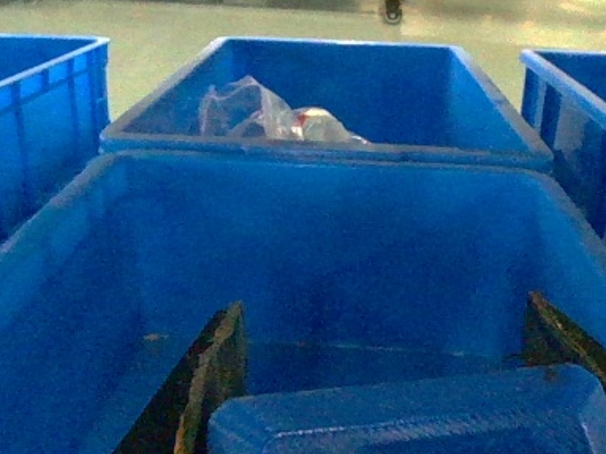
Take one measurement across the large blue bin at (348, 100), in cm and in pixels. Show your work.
Actual size ~ 34.6 cm
Opposite edges: (153, 91), (511, 108)
Apparent size = sqrt((511 - 153)**2 + (108 - 91)**2) = 358 px
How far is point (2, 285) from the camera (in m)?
0.307
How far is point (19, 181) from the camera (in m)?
0.693
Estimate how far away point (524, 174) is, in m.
0.447
